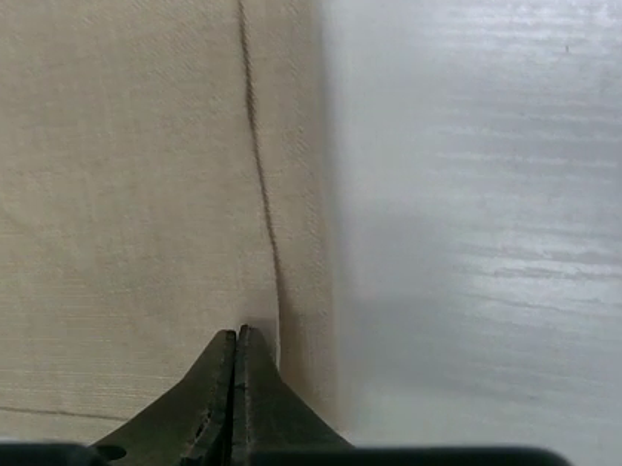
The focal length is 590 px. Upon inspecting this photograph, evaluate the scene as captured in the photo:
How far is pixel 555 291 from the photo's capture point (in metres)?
0.160

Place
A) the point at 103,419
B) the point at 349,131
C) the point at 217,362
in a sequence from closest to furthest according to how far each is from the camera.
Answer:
the point at 217,362 < the point at 349,131 < the point at 103,419

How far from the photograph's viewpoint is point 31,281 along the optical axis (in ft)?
0.553

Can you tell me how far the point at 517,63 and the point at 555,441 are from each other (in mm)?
106

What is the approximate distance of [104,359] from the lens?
0.174m

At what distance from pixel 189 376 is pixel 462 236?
0.085 metres

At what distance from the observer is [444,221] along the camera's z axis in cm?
15.8

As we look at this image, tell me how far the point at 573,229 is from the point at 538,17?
5.3cm

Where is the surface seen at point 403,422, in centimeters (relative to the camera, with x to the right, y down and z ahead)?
(2.7, 5.7, 17.5)

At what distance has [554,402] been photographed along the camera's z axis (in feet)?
0.553

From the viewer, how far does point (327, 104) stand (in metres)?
0.153

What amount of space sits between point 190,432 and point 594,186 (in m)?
0.120

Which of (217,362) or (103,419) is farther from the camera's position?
(103,419)

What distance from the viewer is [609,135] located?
15.0 cm

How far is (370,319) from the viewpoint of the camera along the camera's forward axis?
0.167 metres

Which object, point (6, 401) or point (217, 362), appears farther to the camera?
point (6, 401)

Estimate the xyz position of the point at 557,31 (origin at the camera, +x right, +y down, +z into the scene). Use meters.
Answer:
(0.057, -0.047, 0.145)

